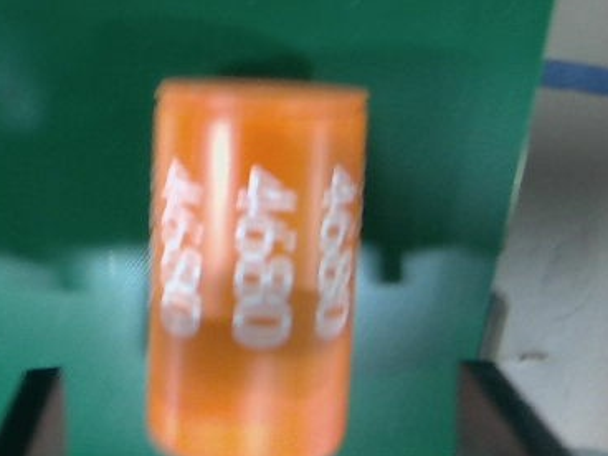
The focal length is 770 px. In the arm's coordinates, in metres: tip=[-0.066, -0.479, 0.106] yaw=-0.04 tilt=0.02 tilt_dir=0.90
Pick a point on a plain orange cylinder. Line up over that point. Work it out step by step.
Plain orange cylinder: at (260, 157)
Where the gripper would land: (255, 393)
Error right in the picture ~ 0.002 m
Error up in the picture ~ 0.050 m
Picture right, in the arm's axes = (cos(yaw), sin(yaw)) = (cos(-0.04), sin(-0.04)) = (0.999, -0.040)
Picture up, in the arm's axes = (-sin(yaw), cos(yaw)) = (0.040, 0.999)
Move = error right * picture right + error up * picture up = 0.002 * (0.999, -0.040) + 0.050 * (0.040, 0.999) = (0.004, 0.050) m
Goal = tip + move = (-0.066, -0.479) + (0.004, 0.050) = (-0.062, -0.429) m
Distance to move = sqrt(0.004**2 + 0.050**2) = 0.050 m
Lined up already (within 0.02 m)? 0.050 >= 0.02, so no
